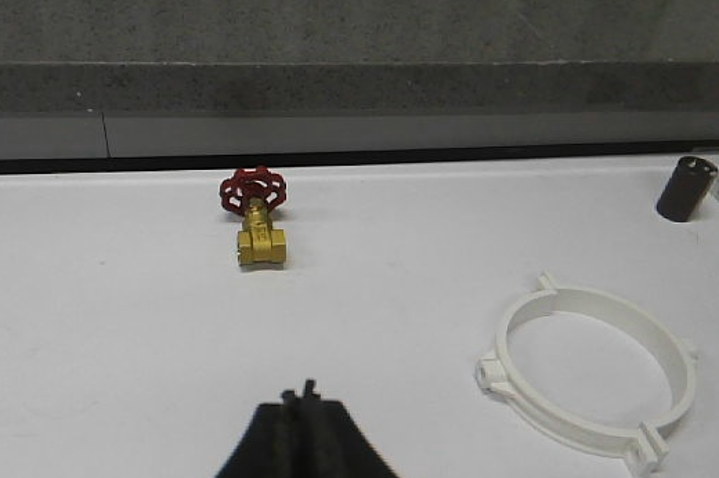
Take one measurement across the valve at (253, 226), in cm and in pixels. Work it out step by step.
Real size ≈ 7.3 cm
Edge pixels: (253, 170), (253, 263)
Size in pixels = 263 − 170 = 93 px
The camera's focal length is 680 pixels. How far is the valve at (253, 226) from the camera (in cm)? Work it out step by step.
Distance = focal length × real size / size in pixels = 680 × 7.3 / 93 = 53.4 cm
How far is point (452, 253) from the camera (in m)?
0.53
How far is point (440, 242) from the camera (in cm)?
53.6
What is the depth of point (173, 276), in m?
0.49
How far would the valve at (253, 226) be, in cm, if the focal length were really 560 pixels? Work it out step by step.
Distance = focal length × real size / size in pixels = 560 × 7.3 / 93 = 44.0 cm
